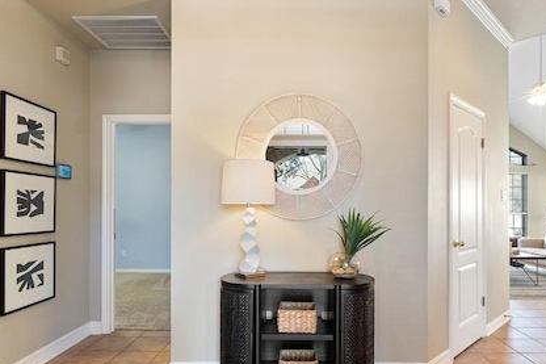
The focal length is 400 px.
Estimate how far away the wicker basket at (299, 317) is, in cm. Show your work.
Opposite edges: (276, 317), (317, 317)
Real size ≈ 24.1 cm
Size in pixels = 317 - 276 = 41 px
Distance from the camera = focal length · real size / size in pixels = 400 · 24.1 / 41 = 235.1 cm
